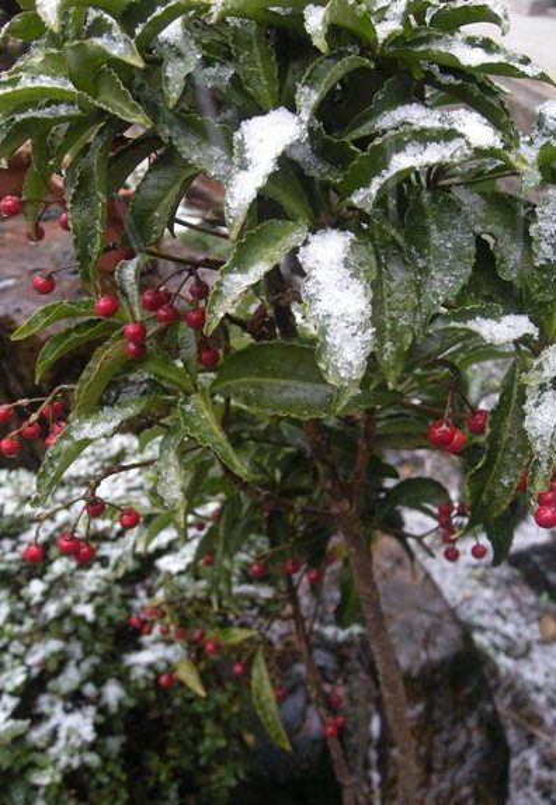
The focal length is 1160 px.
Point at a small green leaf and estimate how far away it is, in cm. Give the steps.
Pixel: (501, 453)
Edges: (485, 519), (517, 363)
Size in the image = sqrt((517 - 485)**2 + (519 - 363)**2) = 159 px
Real size ~ 5.8 cm
Distance = focal length * real size / size in the image = 1160 * 5.8 / 159 = 42.3 cm
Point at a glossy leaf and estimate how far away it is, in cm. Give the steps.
Pixel: (252, 264)
Edges: (205, 328), (289, 221)
Size in the image = sqrt((289 - 205)**2 + (328 - 221)**2) = 136 px
Real size ~ 4.3 cm
Distance = focal length * real size / size in the image = 1160 * 4.3 / 136 = 36.7 cm
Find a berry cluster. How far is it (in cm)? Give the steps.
Pixel: (452, 530)
Edges: (444, 502), (473, 558)
Size in the image = sqrt((473 - 444)**2 + (558 - 502)**2) = 63 px
Real size ~ 3.1 cm
Distance = focal length * real size / size in the image = 1160 * 3.1 / 63 = 57.1 cm
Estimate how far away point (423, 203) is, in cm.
39.9
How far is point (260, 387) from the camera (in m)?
0.440
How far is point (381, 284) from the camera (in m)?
0.387
